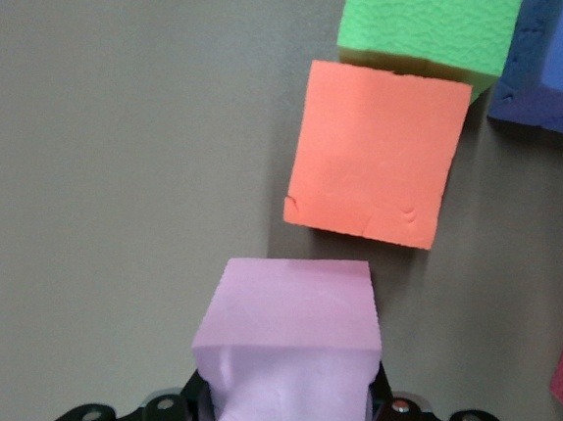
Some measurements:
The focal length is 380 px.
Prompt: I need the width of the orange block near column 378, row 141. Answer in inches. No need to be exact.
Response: Approximately 2 inches.

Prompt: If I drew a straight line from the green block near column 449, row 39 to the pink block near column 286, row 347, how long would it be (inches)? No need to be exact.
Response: approx 5 inches

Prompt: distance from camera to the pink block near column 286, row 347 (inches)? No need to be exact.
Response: 5 inches from the camera.

